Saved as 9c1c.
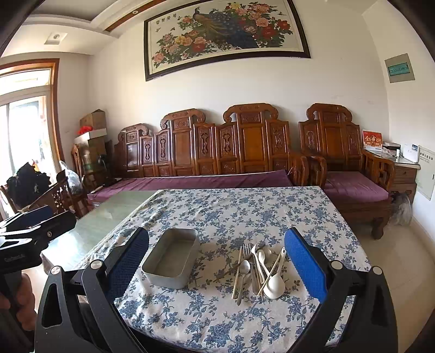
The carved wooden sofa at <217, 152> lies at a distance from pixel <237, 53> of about 1051 millimeters.
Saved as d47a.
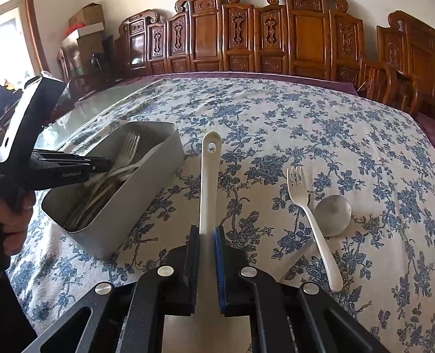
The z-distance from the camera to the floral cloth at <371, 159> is 263 millimeters.
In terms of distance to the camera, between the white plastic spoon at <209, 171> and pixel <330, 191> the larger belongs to pixel <330, 191>.
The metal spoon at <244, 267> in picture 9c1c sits 416 millimeters from the camera.
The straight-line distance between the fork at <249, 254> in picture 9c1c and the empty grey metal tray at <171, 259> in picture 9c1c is 244 millimeters.
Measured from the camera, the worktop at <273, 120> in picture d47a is 374 millimeters away.
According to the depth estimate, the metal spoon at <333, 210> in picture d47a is 186 millimeters from the camera.
